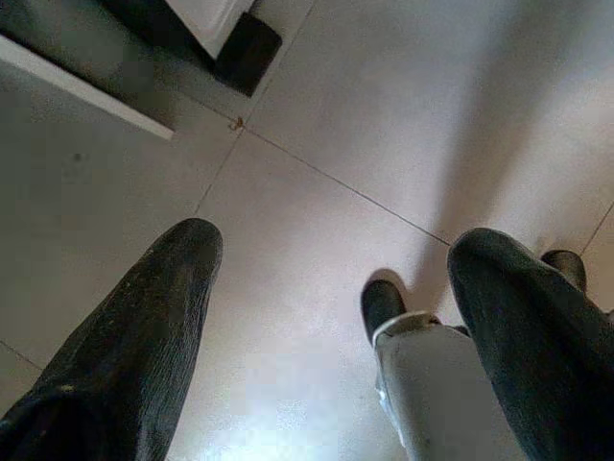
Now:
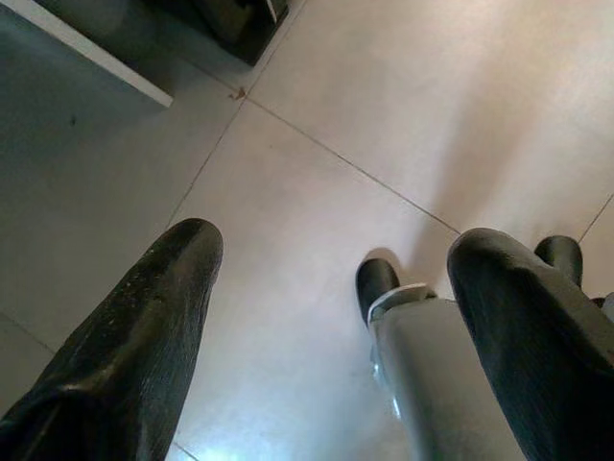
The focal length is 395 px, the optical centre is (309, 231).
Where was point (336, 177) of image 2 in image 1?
[335, 201]
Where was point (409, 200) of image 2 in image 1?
[409, 221]
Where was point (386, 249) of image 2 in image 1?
[389, 270]
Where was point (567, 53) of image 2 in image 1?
[557, 70]
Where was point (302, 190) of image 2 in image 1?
[303, 215]
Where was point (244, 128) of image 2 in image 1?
[243, 157]
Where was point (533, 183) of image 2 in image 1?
[532, 199]
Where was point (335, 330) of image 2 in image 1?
[341, 354]
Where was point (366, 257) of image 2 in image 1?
[370, 279]
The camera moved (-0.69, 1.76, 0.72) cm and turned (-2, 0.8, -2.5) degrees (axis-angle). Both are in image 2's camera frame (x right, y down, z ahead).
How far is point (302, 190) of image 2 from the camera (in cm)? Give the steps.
Match in image 1: (303, 215)
Lens distortion: small
Without the rotation = (303, 215) rotated by (2, -0.8, 2.5) degrees = (298, 201)
Shift in y = 201 - 190 = 11 px
Pixels from centre = 201 - 231 = -30 px
Depth = (focal length * move down - pixels from centre * move ahead) / shift = (395 * 1.76 - (-30) * 0.72) / 11 = (695.2 - (-21.6)) / 11 = 716.8 / 11 = 65.2 cm
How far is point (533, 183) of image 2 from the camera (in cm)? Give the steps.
Match in image 1: (532, 199)
Lens distortion: small
Without the rotation = (532, 199) rotated by (2, -0.8, 2.5) degrees = (527, 195)
Shift in y = 195 - 183 = 12 px
Pixels from centre = 195 - 231 = -36 px
Depth = (focal length * move down - pixels from centre * move ahead) / shift = (395 * 1.76 - (-36) * 0.72) / 12 = (695.2 - (-25.92)) / 12 = 721.12 / 12 = 60.1 cm
